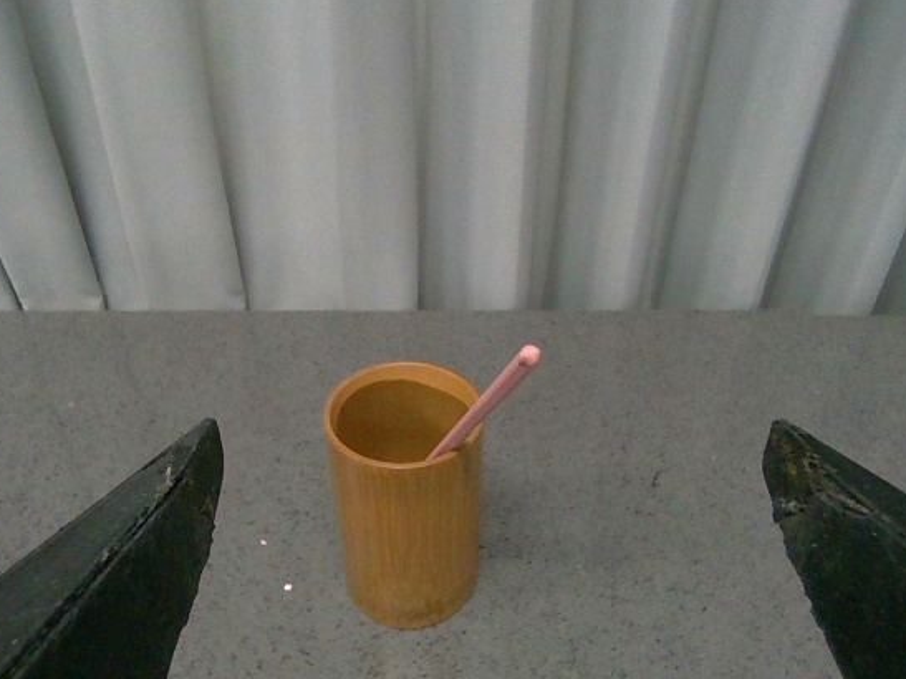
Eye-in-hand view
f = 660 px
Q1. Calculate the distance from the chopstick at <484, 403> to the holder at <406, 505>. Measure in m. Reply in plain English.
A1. Going straight from the chopstick at <484, 403> to the holder at <406, 505> covers 0.082 m.

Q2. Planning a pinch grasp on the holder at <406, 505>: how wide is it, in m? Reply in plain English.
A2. Edge to edge, the holder at <406, 505> spans 0.075 m.

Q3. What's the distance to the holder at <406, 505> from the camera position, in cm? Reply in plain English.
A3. From the lens, the holder at <406, 505> is about 32.1 cm away.

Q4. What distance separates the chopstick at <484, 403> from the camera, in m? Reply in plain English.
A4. The chopstick at <484, 403> appears at a camera distance of 0.275 m.

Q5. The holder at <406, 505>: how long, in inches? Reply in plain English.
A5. The span of the holder at <406, 505> along its longest direction is 5.9 in.

